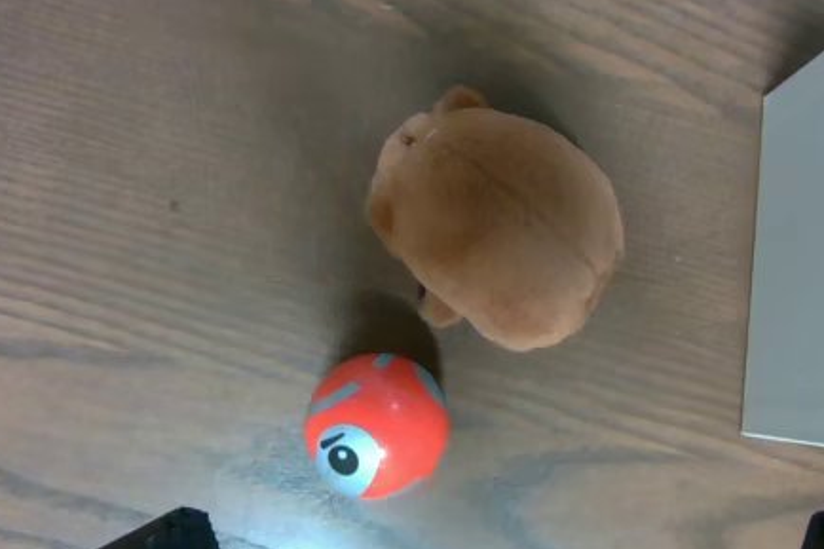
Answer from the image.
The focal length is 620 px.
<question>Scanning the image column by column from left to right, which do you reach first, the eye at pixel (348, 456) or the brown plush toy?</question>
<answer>the eye</answer>
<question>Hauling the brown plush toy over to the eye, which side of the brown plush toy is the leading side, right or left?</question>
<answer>left</answer>
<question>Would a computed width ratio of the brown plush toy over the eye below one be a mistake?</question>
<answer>yes</answer>
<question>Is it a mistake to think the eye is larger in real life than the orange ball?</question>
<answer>yes</answer>
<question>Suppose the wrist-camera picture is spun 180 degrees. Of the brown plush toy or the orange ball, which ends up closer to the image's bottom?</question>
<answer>the brown plush toy</answer>
